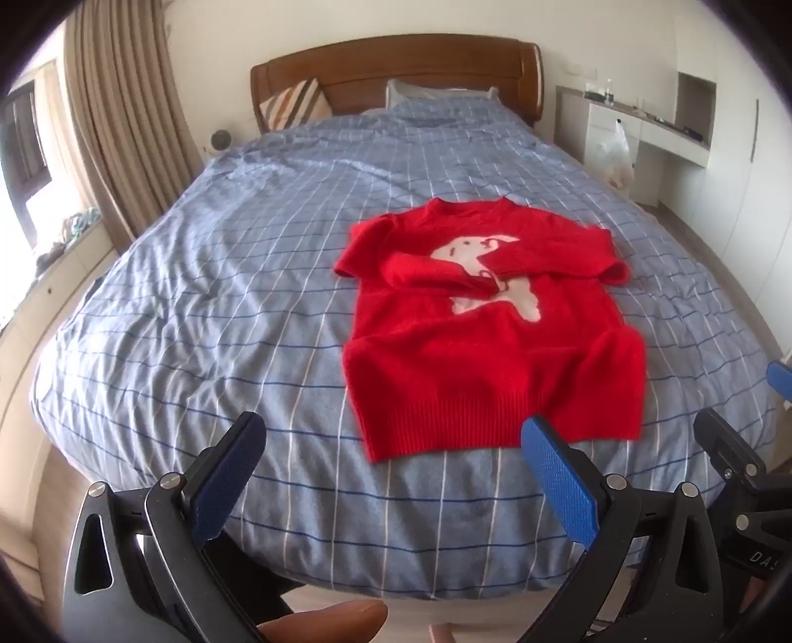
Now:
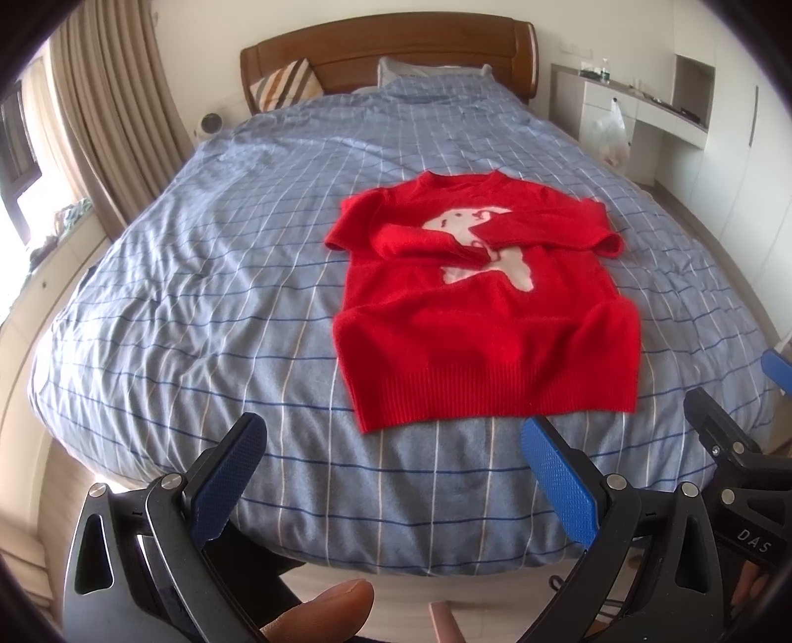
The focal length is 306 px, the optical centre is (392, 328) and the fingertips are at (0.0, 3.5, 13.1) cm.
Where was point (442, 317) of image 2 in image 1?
[451, 347]
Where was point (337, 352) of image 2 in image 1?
[347, 382]
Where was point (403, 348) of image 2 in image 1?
[412, 379]
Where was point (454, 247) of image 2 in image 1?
[462, 277]
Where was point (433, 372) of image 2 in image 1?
[442, 403]
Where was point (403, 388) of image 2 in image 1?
[411, 419]
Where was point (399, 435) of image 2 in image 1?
[407, 465]
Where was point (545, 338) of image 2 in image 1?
[553, 367]
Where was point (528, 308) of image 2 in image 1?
[535, 339]
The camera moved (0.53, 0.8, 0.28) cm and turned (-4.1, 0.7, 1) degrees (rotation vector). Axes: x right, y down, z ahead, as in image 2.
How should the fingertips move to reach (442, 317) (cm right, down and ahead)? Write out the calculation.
Same point in image 1: (451, 347)
Lens distortion: small
With the camera's turn undone = (451, 347) rotated by (4.1, -0.7, -1) degrees = (447, 324)
Parallax in y = 324 - 317 = 7 px, too small to triangulate
Depth ≈ 28.6 cm
Right of the camera = (x - centre x) · depth / focal length = (442 - 392) · 28.6 / 306 = 4.7 cm
Down from the camera = (y - centre y) · depth / focal length = (317 - 328) · 28.6 / 306 = -1.0 cm
From the fingertips = (right, down, depth) - fingertips = (4.7, -1.0, 28.6) - (0.0, 3.5, 13.1) = (4.7, -4.5, 15.5) cm
Between the fingers? no
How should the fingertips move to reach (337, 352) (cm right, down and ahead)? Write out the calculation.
Same point in image 1: (347, 382)
Lens distortion: small
With the camera's turn undone = (347, 382) rotated by (4.1, -0.7, -1) degrees = (344, 361)
Parallax in y = 361 - 352 = 9 px, too small to triangulate
Depth ≈ 26.3 cm
Right of the camera = (x - centre x) · depth / focal length = (337 - 392) · 26.3 / 306 = -4.7 cm
Down from the camera = (y - centre y) · depth / focal length = (352 - 328) · 26.3 / 306 = 2.1 cm
From the fingertips = (right, down, depth) - fingertips = (-4.7, 2.1, 26.3) - (0.0, 3.5, 13.1) = (-4.7, -1.4, 13.2) cm
Between the fingers? no
